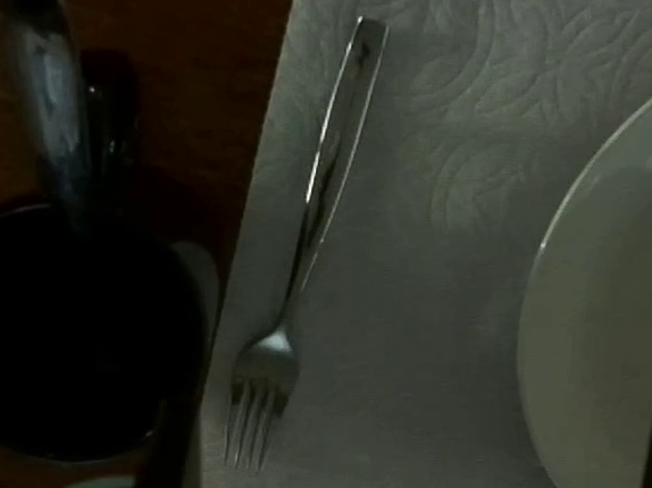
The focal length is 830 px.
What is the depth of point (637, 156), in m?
0.30
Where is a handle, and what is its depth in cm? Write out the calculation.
Location: (341, 129)
Endpoints: (286, 323), (372, 19)
Size in the image = √((372 - 286)² + (323 - 19)²) = 316 px
True size ≈ 11.9 cm
Distance = focal length × true size / size in the image = 830 × 11.9 / 316 = 31.3 cm
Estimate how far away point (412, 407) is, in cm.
35.0
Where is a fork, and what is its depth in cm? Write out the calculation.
Location: (265, 371)
Endpoints: (233, 466), (387, 30)
Size in the image = √((387 - 233)² + (466 - 30)²) = 462 px
True size ≈ 18.6 cm
Distance = focal length × true size / size in the image = 830 × 18.6 / 462 = 33.4 cm
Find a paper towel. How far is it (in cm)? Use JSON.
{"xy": [553, 22], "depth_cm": 30.2}
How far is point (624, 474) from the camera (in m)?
0.34
